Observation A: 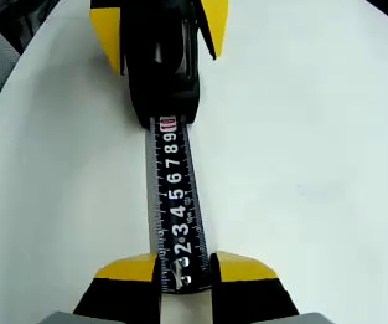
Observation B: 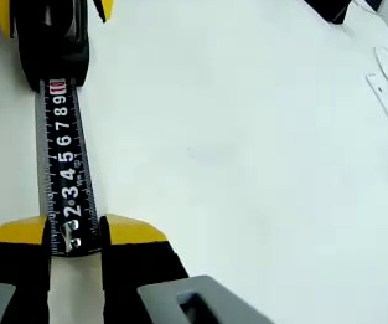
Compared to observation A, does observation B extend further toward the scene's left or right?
Right
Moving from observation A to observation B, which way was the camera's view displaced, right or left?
Right
